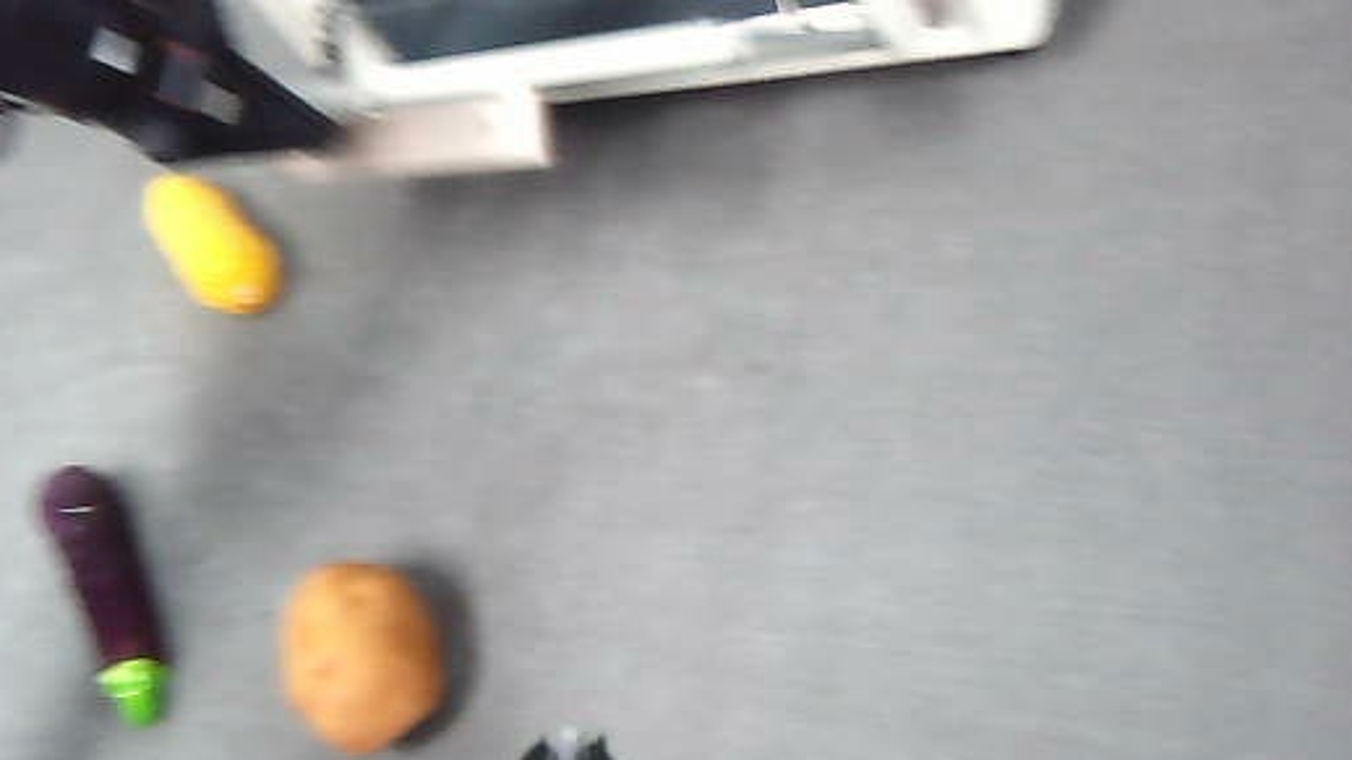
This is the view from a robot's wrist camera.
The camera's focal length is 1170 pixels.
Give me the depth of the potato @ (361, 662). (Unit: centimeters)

48.2

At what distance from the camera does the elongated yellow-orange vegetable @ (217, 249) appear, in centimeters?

66.4

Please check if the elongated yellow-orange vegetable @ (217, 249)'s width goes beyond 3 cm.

Yes

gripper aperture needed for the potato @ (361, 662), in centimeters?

6.9

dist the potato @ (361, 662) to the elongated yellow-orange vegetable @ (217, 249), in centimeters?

30.2

